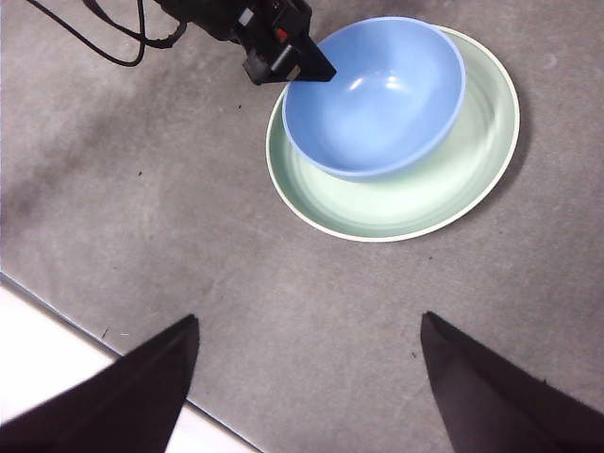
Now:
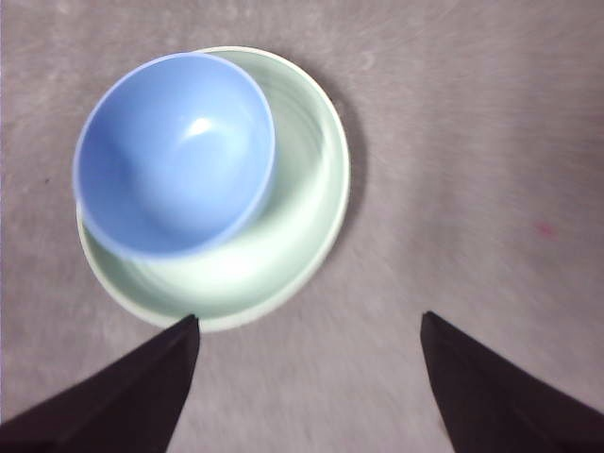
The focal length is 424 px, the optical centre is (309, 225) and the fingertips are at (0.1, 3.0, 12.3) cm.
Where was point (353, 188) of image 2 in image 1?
[510, 165]
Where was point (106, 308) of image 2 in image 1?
[264, 212]
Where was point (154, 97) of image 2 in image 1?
[361, 49]
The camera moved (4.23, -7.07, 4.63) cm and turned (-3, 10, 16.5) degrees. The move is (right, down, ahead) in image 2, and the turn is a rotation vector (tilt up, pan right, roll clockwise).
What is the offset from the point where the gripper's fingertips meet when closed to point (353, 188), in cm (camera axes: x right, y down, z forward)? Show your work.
Same point in image 1: (510, 165)
Lens distortion: small
With the camera's turn undone = (510, 165) rotated by (3, -10, -16.5) degrees = (402, 105)
Disparity in y = 105 - 188 = -83 px
Pixels from centre = 105 - 225 = -120 px
Depth = (focal length * move down - pixels from centre * move ahead) / disparity = (424 * (-7.07) - (-120) * 4.63) / (-83) = (-2997.68 - (-555.6)) / (-83) = -2442.08 / (-83) = 29.4 cm
Right of the camera = (x - centre x) * depth / focal length = (353 - 309) * 29.4 / 424 = 3.1 cm
Down from the camera = (y - centre y) * depth / focal length = (188 - 225) * 29.4 / 424 = -2.6 cm
From the fingertips = (right, down, depth) - fingertips = (3.1, -2.6, 29.4) - (0.1, 3.0, 12.3) = (3.0, -5.6, 17.1) cm
Between the fingers? no
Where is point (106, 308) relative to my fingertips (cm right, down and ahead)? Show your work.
Same point in image 1: (264, 212)
Lens distortion: small
With the camera's turn undone = (264, 212) rotated by (3, -10, -16.5) degrees = (183, 214)
Disparity in y = 214 - 308 = -94 px
Pixels from centre = 214 - 225 = -11 px
Depth = (focal length * move down - pixels from centre * move ahead) / disparity = (424 * (-7.07) - (-11) * 4.63) / (-94) = (-2997.68 - (-50.93)) / (-94) = -2946.75 / (-94) = 31.3 cm
Right of the camera = (x - centre x) * depth / focal length = (106 - 309) * 31.3 / 424 = -15.0 cm
Down from the camera = (y - centre y) * depth / focal length = (308 - 225) * 31.3 / 424 = 6.1 cm
From the fingertips = (right, down, depth) - fingertips = (-15.0, 6.1, 31.3) - (0.1, 3.0, 12.3) = (-15.1, 3.1, 19.0) cm
Between the fingers? no
